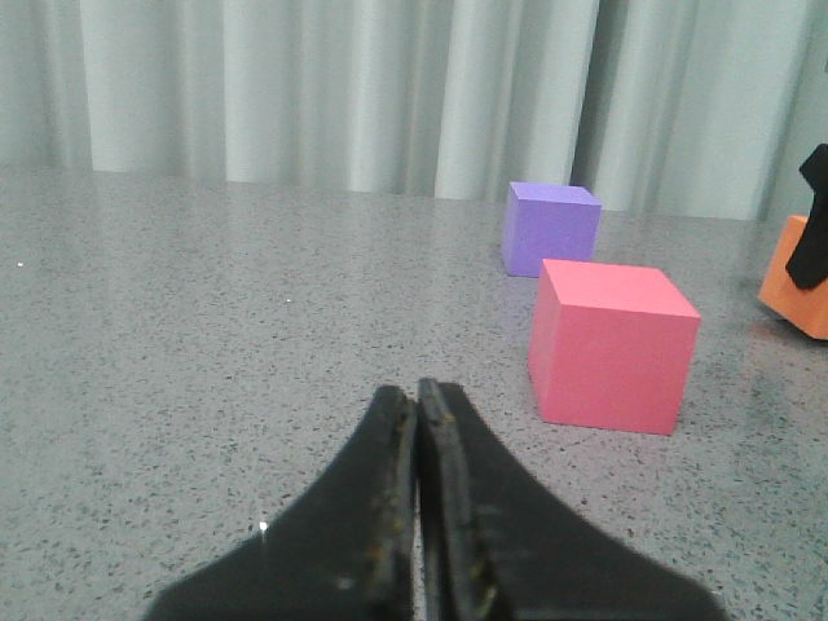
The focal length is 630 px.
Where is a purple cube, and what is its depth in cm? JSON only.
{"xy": [550, 223], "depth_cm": 46.6}
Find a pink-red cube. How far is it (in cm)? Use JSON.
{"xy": [613, 330], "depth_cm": 27.6}
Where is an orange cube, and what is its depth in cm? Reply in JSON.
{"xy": [804, 307], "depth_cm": 40.5}
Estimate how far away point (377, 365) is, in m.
0.33
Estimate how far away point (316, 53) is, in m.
0.67
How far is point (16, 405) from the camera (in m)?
0.28
